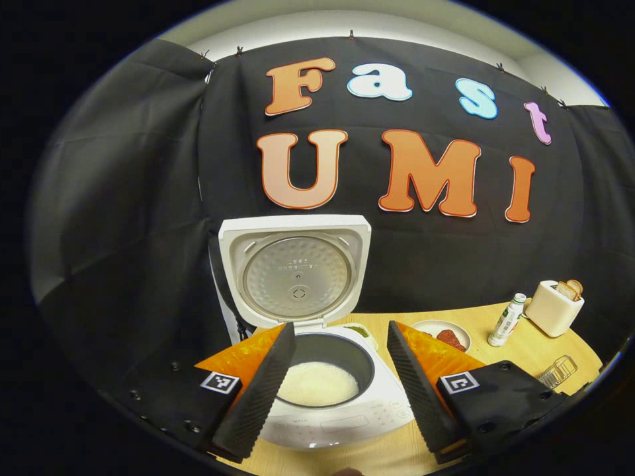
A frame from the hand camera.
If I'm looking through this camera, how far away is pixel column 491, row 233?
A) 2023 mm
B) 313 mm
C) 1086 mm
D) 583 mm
D
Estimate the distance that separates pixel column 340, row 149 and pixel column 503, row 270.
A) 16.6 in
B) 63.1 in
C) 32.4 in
C
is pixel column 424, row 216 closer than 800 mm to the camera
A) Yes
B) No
A
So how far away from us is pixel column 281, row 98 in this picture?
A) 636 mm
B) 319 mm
A
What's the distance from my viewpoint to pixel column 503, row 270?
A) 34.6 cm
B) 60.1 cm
B
